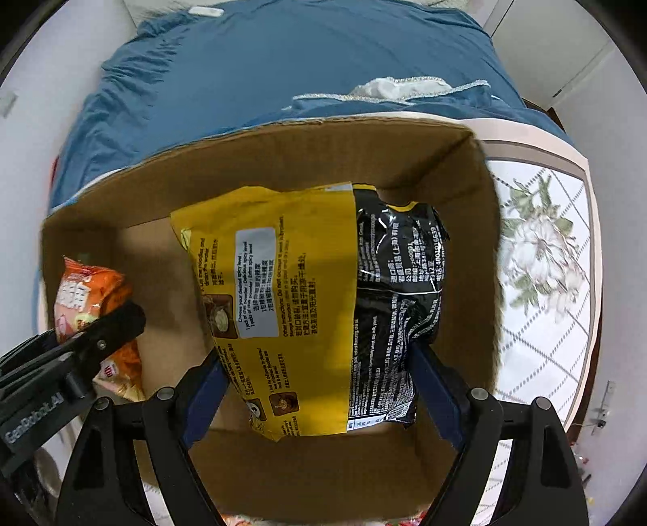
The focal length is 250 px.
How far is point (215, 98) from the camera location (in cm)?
46.0

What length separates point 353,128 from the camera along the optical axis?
100 millimetres

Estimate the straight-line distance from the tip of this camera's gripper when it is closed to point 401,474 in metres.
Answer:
0.15

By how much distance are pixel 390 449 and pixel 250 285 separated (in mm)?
216

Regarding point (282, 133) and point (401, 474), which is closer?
point (282, 133)

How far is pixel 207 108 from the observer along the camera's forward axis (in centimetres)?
45.9

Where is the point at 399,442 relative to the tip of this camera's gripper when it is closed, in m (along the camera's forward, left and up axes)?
(0.070, -0.075, -0.131)

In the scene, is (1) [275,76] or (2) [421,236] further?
(1) [275,76]

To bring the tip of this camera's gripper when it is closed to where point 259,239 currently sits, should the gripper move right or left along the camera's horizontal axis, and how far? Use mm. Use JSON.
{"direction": "left", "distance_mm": 23}

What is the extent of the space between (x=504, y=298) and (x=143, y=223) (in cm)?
36.2

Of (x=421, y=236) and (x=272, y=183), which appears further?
(x=272, y=183)

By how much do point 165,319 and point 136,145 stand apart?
55.5cm

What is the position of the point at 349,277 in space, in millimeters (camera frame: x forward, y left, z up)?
(85, -9, -1)

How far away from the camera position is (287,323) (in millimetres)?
87

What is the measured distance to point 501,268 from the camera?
18.0cm

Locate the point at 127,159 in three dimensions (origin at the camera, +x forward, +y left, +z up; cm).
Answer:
(44.0, 49.7, 29.3)

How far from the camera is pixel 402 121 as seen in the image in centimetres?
9.6

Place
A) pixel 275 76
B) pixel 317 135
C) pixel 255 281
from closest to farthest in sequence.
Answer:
pixel 255 281 < pixel 317 135 < pixel 275 76

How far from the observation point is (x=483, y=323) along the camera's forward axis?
0.363ft

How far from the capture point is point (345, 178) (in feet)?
0.53

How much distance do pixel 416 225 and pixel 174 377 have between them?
24.4 cm

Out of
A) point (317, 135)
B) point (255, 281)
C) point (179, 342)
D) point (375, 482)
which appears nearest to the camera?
point (255, 281)

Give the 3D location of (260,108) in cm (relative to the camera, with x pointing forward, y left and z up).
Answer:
(46.2, 14.1, 37.4)

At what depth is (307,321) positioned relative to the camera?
0.286ft

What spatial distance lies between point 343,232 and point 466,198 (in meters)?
0.08

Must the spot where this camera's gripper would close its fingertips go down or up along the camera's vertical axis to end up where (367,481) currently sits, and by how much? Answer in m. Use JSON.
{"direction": "down", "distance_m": 0.137}

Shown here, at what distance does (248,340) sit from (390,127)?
111 millimetres
